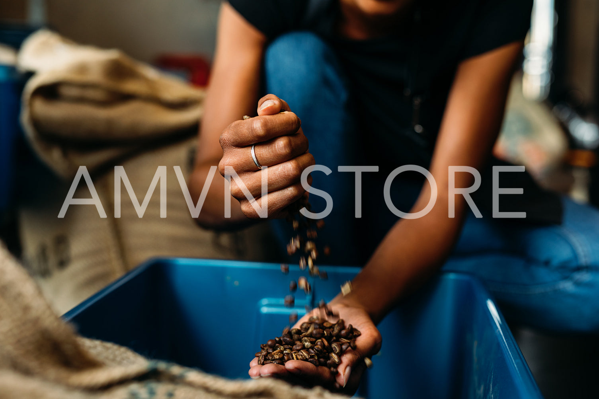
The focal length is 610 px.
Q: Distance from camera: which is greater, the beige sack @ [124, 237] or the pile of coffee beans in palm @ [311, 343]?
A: the beige sack
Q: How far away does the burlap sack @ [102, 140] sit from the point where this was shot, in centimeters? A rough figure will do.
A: 123 centimeters
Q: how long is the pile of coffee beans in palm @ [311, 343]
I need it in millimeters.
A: 138 millimeters
